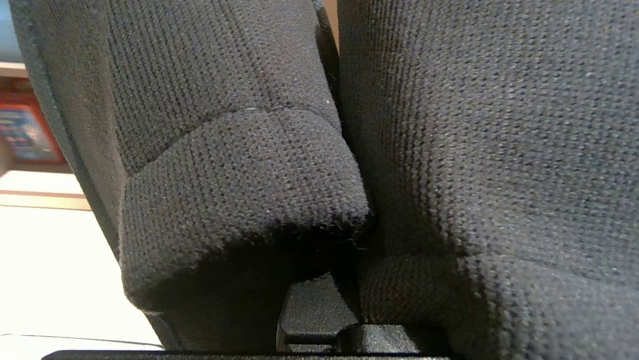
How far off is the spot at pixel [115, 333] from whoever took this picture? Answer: Estimated at 67.6 centimeters.
